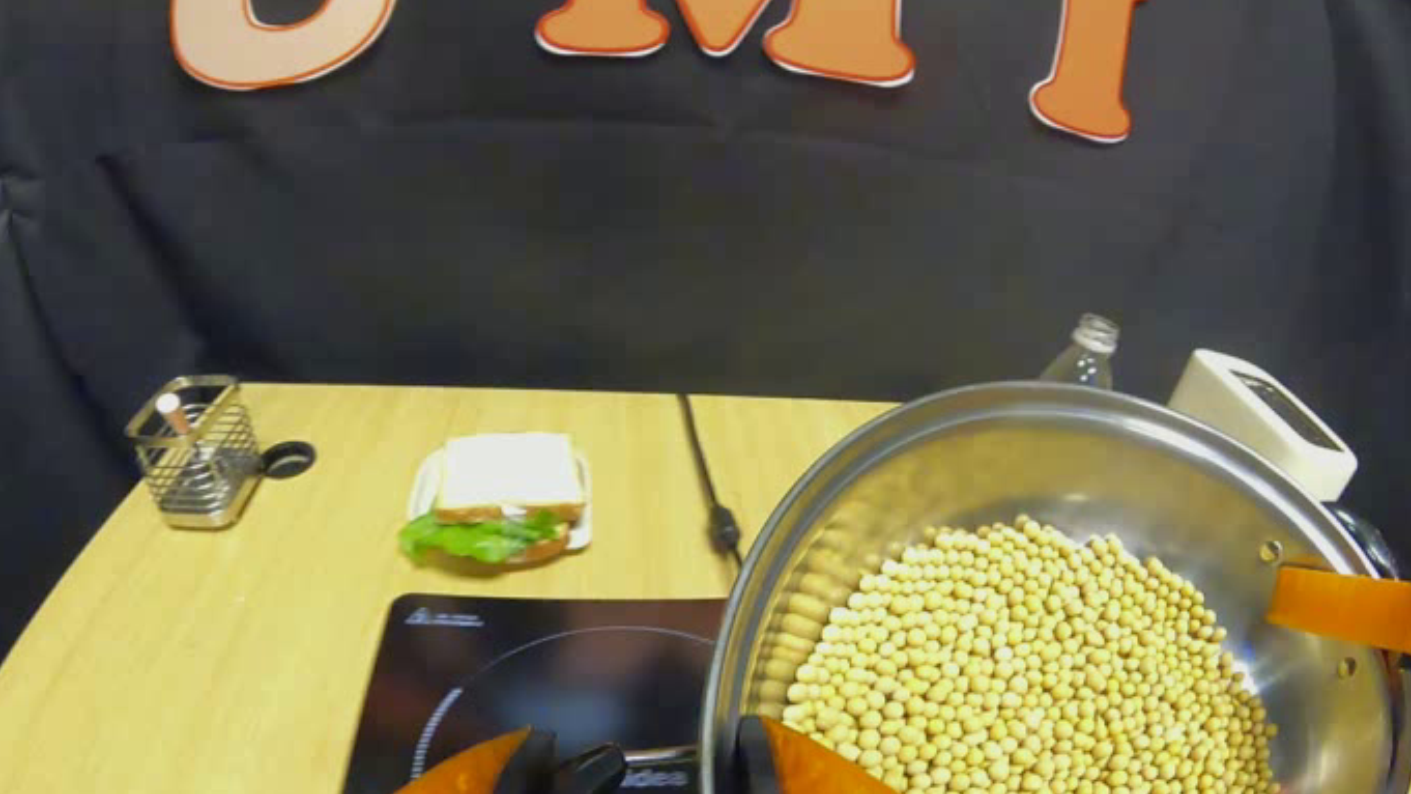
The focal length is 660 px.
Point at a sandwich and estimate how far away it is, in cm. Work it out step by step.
Position in the image: (510, 494)
Opposite edges: (432, 499), (585, 499)
Apparent size = 585 - 432 = 153 px
Physical size ~ 11.3 cm
Depth = focal length * physical size / apparent size = 660 * 11.3 / 153 = 48.7 cm
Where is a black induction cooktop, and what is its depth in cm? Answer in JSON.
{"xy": [585, 670], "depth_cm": 34.0}
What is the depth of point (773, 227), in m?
0.641
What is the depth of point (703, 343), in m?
0.729
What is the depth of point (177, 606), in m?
0.407
